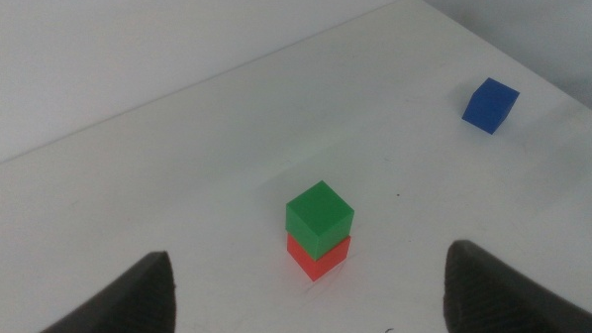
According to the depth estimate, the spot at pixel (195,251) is 53.8 centimeters from the camera.
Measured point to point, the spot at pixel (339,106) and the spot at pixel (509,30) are 42.2 centimeters apart.
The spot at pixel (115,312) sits 8.8 centimeters from the camera.
